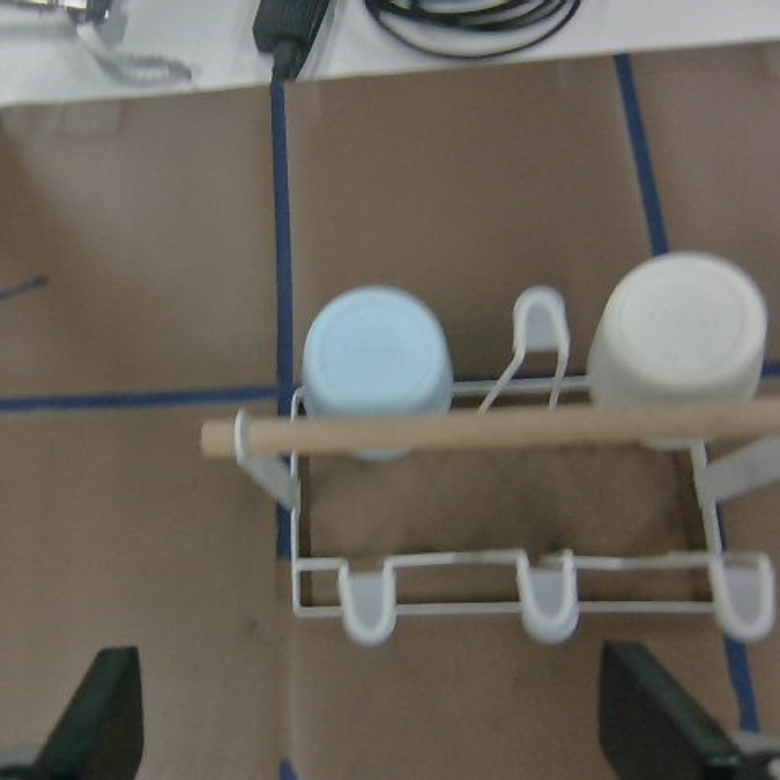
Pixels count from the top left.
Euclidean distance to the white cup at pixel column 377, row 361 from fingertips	15.5 centimeters
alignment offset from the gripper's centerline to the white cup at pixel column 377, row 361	right: 1.4 centimeters, up: 5.3 centimeters
